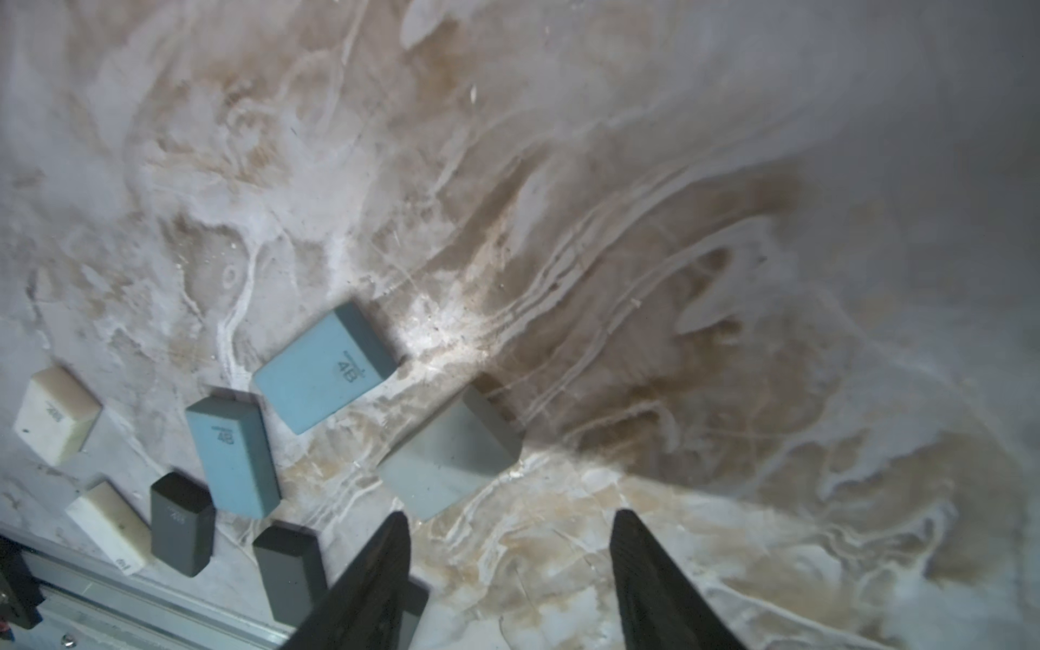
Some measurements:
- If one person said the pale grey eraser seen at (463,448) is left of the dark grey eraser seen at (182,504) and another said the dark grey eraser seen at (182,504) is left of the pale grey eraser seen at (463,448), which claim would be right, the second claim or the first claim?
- The second claim.
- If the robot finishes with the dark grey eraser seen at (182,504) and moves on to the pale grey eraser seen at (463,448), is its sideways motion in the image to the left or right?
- Right.
